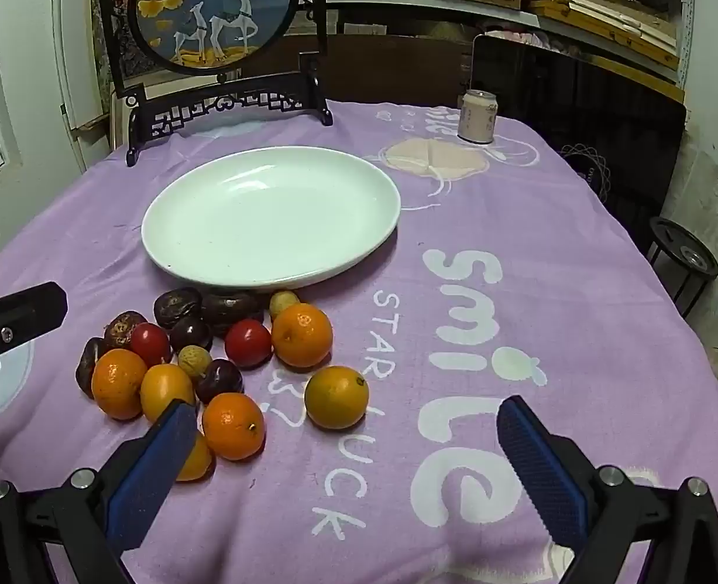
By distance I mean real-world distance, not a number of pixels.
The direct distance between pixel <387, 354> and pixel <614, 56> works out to 159.3 cm.
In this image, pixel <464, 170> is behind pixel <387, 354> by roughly 22.2 cm.
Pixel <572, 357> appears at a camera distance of 23.5 cm.
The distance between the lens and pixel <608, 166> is 110.4 cm.
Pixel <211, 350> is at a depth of 23.8 cm.
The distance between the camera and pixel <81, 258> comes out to 31.2 cm.
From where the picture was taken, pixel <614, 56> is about 94.2 cm away.
